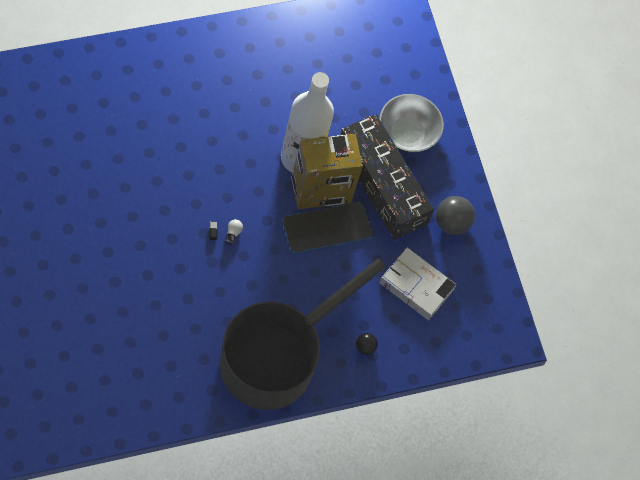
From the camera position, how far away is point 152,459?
432.4cm

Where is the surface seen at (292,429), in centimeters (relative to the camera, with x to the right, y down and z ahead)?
(-6.1, 42.2, 439.2)

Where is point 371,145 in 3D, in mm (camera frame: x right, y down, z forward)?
(95, -174, 3638)

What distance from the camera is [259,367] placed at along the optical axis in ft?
11.497

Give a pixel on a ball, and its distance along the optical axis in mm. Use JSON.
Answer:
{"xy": [366, 344], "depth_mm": 3510}

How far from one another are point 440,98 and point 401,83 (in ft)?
0.262

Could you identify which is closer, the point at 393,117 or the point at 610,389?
the point at 393,117

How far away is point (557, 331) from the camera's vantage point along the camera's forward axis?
4.567 m

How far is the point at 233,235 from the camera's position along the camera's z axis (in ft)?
11.755

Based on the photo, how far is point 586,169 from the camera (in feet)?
15.580

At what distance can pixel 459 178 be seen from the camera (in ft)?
12.174

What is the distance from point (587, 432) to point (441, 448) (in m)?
0.341

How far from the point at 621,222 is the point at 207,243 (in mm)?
1444

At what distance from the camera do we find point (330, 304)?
3462 millimetres

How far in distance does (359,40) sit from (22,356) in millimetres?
906

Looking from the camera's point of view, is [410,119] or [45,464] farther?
[410,119]

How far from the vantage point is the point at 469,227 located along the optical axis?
3.623 m

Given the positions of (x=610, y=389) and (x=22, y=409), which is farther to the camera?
(x=610, y=389)
